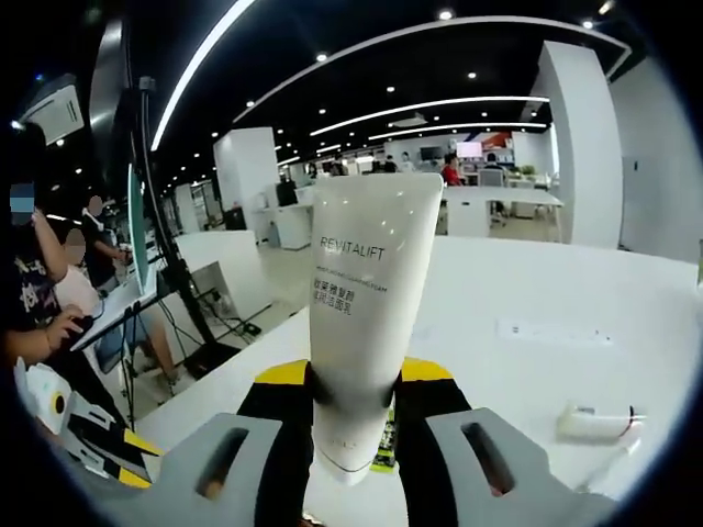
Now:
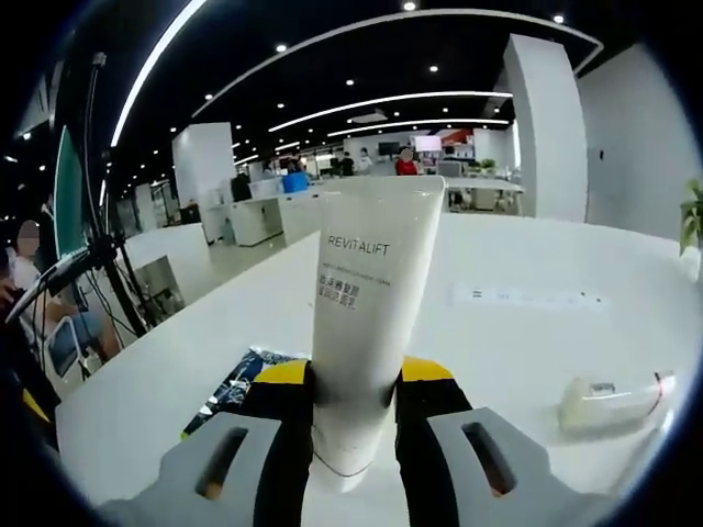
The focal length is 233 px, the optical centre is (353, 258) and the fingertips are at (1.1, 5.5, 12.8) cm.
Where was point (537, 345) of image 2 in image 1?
[549, 374]
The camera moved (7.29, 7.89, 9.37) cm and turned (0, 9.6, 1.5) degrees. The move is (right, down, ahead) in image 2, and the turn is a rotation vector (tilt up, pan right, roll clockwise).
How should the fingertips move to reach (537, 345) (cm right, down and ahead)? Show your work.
Match in image 1: (549, 374)
Lens distortion: too large to triangulate
Depth by eye ≈ 18.5 cm
Right of the camera ≈ 20.6 cm
Down from the camera ≈ 9.7 cm
From the fingertips = (right, down, depth) - fingertips = (20.6, 9.7, 18.5) - (1.1, 5.5, 12.8) = (19.5, 4.2, 5.7) cm
Between the fingers? no
